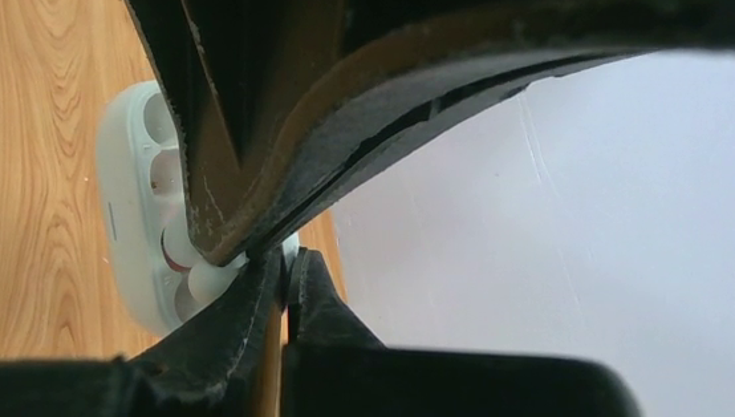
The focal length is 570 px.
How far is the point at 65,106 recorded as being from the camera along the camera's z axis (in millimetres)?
413

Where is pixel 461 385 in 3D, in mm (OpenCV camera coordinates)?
(5, 10, 34)

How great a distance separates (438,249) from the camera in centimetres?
58.9

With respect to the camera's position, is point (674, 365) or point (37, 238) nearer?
point (37, 238)

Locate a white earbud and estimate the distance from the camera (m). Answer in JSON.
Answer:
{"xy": [203, 278], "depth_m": 0.127}

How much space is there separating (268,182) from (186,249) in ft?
0.19

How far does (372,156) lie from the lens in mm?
80

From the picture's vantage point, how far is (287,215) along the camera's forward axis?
0.318ft

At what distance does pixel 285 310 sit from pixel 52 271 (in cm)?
33.7

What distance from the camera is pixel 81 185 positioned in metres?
0.41

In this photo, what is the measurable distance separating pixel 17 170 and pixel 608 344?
47.8 centimetres

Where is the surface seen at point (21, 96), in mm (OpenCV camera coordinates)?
(-252, -82, 385)

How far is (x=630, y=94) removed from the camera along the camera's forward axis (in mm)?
506

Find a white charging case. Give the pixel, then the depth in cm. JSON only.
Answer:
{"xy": [133, 191], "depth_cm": 12.6}

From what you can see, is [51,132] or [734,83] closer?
[51,132]

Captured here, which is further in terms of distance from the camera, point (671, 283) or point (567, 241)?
point (567, 241)

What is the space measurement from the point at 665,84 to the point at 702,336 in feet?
0.66

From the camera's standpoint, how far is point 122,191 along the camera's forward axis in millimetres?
127

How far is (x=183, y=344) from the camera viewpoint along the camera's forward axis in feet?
0.27
